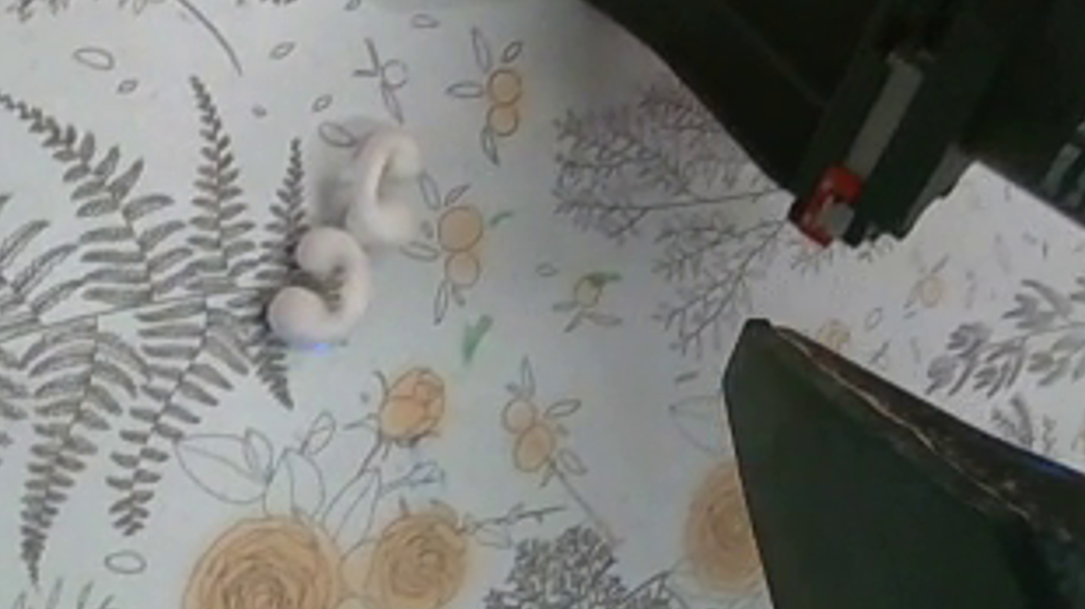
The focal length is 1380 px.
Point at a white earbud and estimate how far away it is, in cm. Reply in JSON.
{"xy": [313, 316], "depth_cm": 30.1}
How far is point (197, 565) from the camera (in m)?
0.31
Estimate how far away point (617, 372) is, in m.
0.36
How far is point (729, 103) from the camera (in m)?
0.32
